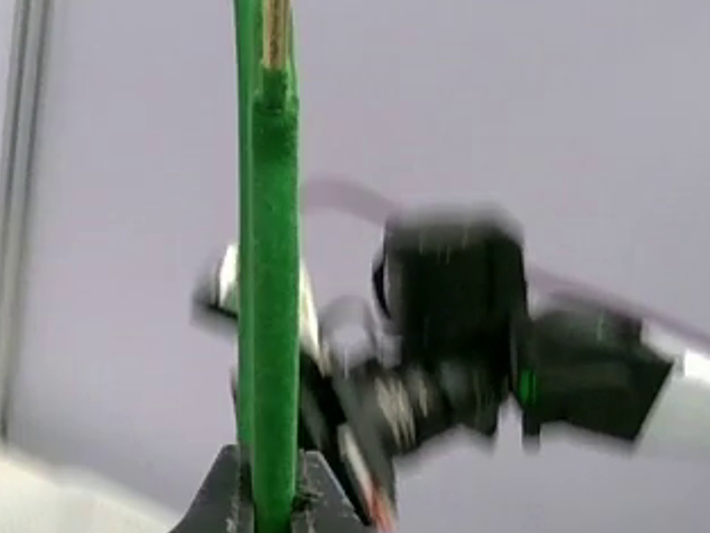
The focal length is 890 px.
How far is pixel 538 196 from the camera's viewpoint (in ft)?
2.813

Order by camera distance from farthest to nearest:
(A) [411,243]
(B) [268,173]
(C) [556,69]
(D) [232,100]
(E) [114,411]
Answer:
(E) [114,411] > (D) [232,100] > (C) [556,69] > (A) [411,243] > (B) [268,173]

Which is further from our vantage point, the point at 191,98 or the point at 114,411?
the point at 114,411

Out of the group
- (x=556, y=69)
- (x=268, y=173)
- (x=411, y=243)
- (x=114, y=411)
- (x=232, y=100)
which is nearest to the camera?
(x=268, y=173)

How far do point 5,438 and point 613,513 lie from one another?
29.98 inches

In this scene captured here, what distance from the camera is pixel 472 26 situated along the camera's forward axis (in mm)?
854

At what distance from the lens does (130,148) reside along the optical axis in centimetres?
99.8

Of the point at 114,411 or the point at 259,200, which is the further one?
the point at 114,411

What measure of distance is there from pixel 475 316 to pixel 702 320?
0.447 m

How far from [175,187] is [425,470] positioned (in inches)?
16.33

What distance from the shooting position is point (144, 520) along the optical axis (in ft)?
2.619

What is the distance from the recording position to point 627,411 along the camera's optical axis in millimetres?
469

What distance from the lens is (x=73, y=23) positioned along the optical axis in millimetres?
995

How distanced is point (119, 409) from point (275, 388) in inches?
39.51

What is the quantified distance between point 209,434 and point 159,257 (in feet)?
0.706

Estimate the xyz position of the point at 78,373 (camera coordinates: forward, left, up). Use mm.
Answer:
(1073, 345, -133)

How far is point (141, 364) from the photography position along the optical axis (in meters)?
1.040

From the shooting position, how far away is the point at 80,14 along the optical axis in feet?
3.248

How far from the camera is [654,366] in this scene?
1.549ft

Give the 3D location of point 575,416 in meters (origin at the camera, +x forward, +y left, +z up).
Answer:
(0.465, -0.114, -0.079)

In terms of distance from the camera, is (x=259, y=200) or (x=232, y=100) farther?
(x=232, y=100)

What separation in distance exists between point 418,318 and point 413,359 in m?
0.024

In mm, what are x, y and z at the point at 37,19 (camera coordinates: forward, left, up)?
(998, 357, 275)
